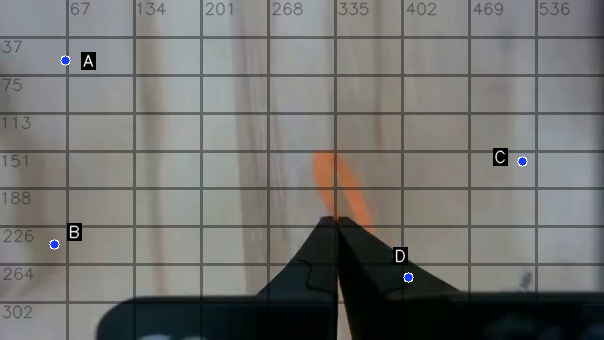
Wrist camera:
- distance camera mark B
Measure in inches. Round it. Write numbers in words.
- Six inches.
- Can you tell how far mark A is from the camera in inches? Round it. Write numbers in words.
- Six inches.
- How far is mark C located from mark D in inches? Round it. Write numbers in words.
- Five inches.
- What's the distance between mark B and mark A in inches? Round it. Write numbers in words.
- Four inches.
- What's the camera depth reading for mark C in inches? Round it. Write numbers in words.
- Six inches.
